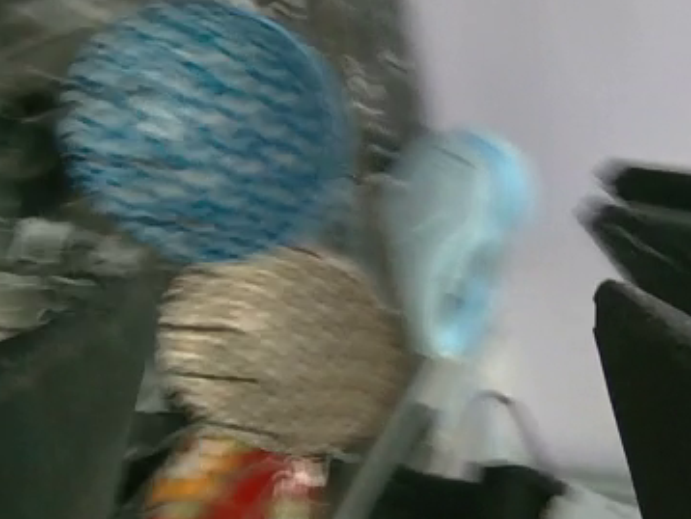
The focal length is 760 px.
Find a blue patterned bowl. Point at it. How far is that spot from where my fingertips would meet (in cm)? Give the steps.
Where the fingertips would meet: pixel (377, 290), depth: about 14.9 cm
Blue patterned bowl: pixel (205, 136), depth: about 33.2 cm
Ahead = object depth - fingertip depth = 33.2 - 14.9 = 18.3 cm
Right of the fingertips: about -7.8 cm
Down from the fingertips: about -4.4 cm
Total distance = sqrt(ahead^2 + right^2 + down^2) = sqrt(18.3^2 + (-7.8)^2 + (-4.4)^2) = 20.4 cm
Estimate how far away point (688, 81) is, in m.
0.70
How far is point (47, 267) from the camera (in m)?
0.35
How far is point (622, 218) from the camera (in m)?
0.29
